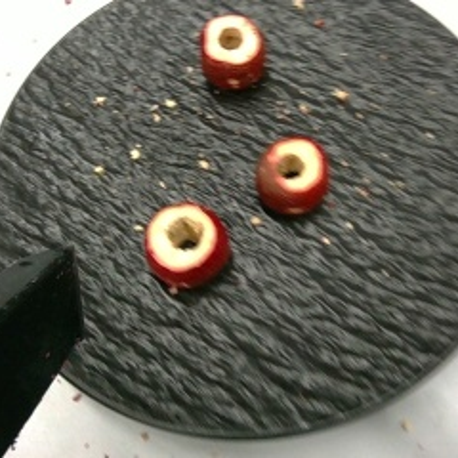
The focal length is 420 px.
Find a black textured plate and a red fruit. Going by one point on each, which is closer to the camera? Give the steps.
Black textured plate: at (256, 357), depth ≈ 14.1 cm
Red fruit: at (233, 46), depth ≈ 18.1 cm
Compare the depths: 14.1 < 18.1
Answer: black textured plate
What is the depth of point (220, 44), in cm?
17.8
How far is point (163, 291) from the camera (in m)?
0.156
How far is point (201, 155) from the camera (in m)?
0.180
